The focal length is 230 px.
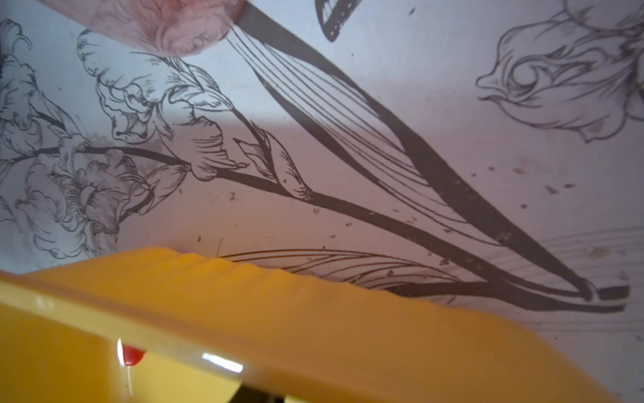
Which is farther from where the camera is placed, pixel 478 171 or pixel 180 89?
pixel 180 89

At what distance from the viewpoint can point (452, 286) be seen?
0.10m

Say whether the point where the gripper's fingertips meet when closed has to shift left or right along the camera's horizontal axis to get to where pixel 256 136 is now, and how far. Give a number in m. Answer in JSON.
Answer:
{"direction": "left", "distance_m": 0.030}

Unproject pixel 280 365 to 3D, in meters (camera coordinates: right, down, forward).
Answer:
(-0.008, 0.036, 0.052)

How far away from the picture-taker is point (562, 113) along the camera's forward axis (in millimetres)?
81

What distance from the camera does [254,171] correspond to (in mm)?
112

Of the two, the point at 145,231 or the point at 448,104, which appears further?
the point at 145,231

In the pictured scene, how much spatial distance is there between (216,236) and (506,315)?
13.5 centimetres

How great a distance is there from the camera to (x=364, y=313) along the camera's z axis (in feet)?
0.25

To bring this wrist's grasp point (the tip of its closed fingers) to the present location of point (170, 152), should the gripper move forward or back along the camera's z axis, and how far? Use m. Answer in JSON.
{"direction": "forward", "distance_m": 0.028}

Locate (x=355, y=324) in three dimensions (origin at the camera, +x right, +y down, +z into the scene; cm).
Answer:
(1.2, 3.8, 7.2)

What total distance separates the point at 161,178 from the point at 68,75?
0.09 metres

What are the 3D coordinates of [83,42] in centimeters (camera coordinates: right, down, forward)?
(-13.6, -8.4, 13.2)

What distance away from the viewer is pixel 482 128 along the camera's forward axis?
0.288 ft

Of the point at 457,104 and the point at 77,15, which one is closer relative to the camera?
the point at 457,104

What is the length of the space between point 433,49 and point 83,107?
19.2cm

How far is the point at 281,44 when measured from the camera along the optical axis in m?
0.10

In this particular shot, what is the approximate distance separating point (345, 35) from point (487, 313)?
0.12 m

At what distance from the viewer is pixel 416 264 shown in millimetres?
97

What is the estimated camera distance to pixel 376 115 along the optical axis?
9.6cm

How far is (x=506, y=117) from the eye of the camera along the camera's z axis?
0.09 meters

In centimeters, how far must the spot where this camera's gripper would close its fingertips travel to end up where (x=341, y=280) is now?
2.1

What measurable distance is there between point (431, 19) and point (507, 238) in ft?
0.28

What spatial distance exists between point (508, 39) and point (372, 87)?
0.165 feet

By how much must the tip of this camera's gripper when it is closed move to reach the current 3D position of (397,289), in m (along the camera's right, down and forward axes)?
(0.035, -0.013, 0.005)
